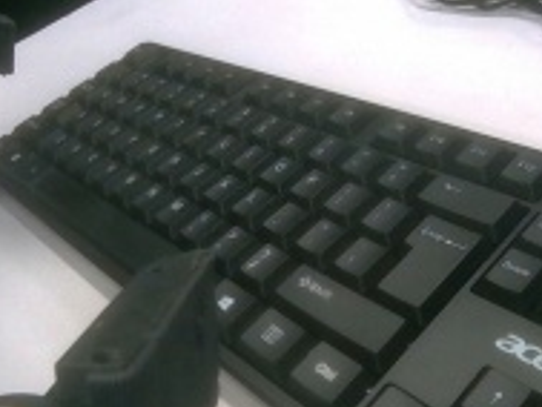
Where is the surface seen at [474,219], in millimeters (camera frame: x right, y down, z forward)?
(66, 5, 195)

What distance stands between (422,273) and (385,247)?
0.059ft

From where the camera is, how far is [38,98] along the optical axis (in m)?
0.45

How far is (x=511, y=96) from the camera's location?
0.28 meters

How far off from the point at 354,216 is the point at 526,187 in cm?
5.9

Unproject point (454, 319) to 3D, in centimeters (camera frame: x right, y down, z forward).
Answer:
(5.3, 3.3, 17.3)

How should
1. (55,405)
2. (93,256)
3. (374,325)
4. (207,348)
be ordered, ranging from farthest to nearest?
(93,256) > (374,325) > (207,348) > (55,405)

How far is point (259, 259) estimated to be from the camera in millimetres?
217

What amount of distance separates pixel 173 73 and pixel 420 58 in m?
0.14

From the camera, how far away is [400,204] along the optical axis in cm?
21.2

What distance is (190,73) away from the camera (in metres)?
0.35

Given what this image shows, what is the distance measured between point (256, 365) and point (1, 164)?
219 mm

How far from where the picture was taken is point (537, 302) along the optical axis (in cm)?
16.9

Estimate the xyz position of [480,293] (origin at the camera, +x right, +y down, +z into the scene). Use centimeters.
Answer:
(6.2, 2.7, 17.7)

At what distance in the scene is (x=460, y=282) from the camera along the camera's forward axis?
183mm

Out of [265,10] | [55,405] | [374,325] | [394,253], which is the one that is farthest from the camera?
[265,10]

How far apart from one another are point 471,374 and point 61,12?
0.60m

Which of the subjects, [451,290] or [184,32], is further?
[184,32]

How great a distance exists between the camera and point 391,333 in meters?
0.17

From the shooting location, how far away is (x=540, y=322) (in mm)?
163

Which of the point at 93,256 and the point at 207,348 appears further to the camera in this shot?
the point at 93,256

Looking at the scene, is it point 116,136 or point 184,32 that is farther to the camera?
point 184,32

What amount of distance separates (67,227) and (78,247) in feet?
0.04
